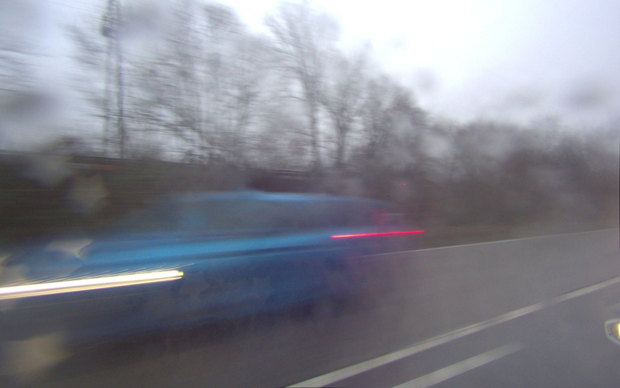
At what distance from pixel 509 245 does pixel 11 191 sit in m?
14.3

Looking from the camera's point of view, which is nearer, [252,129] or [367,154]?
[252,129]

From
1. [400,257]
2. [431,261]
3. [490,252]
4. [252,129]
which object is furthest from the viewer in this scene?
[252,129]

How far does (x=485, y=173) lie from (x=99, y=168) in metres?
23.2

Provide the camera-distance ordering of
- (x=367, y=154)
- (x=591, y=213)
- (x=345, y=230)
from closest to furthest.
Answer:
1. (x=345, y=230)
2. (x=367, y=154)
3. (x=591, y=213)

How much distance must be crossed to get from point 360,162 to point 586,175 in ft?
99.0

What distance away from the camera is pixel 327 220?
4.50m

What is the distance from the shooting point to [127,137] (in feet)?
41.5

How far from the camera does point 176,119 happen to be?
59.6ft

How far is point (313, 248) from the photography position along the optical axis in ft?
12.2

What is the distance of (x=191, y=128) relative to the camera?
2303 cm

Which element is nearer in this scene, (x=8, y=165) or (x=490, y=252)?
(x=490, y=252)

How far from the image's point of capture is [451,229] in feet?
41.4

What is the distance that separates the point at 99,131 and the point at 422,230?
10.4m

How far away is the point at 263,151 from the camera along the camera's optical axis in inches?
560

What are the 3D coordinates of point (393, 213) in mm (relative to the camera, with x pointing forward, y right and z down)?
(4705, 1197, 248)

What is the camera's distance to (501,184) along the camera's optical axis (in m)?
22.3

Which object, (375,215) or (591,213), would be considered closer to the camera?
(375,215)

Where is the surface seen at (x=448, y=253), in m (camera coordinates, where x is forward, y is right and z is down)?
(8.07, 3.46, 1.40)

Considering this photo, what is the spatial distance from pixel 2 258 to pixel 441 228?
13.1m

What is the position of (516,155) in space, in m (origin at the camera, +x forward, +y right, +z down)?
(22.82, 14.65, -2.84)

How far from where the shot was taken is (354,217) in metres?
4.31

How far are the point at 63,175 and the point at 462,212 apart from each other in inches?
707
